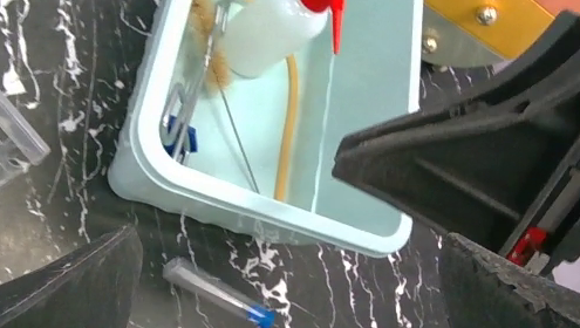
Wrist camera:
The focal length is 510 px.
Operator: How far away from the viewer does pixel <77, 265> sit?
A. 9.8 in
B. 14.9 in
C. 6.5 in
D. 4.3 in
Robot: D
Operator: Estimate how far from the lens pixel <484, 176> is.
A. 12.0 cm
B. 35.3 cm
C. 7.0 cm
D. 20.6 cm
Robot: D
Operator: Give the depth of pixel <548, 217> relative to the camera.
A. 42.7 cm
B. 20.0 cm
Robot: B
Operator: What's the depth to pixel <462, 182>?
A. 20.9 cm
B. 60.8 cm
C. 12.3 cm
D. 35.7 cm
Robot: A
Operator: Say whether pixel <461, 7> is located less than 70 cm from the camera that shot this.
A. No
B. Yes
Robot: B
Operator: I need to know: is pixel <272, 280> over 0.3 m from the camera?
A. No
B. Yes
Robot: B
